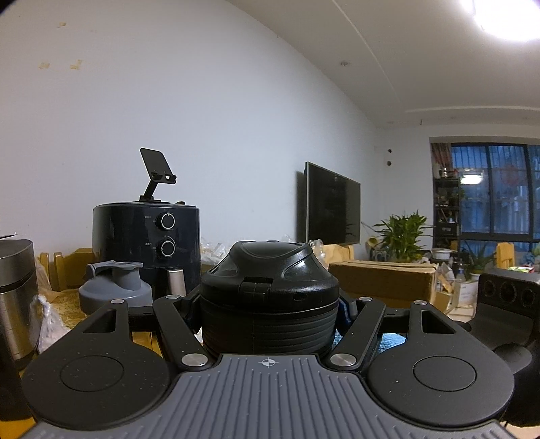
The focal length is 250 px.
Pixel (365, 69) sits 1.7 m from the camera.
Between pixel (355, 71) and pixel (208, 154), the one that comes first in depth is pixel (208, 154).
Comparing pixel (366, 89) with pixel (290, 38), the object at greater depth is pixel (366, 89).
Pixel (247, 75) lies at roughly 1.2 m from the camera.
